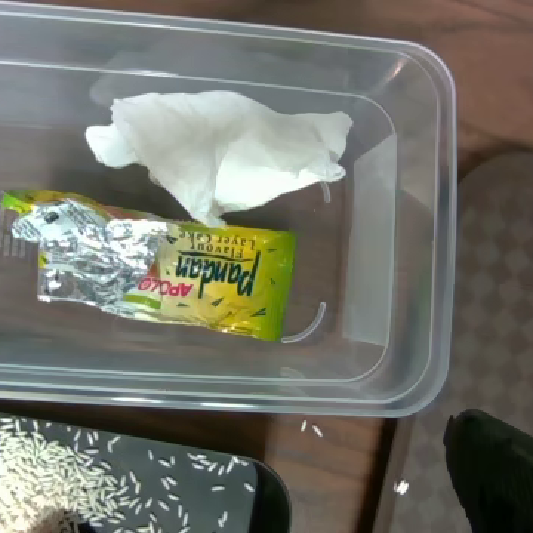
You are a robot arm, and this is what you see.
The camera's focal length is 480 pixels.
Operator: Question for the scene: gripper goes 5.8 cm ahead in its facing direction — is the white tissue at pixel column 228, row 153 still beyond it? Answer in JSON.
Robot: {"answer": true}
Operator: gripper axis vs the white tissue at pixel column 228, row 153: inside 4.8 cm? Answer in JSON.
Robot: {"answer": true}
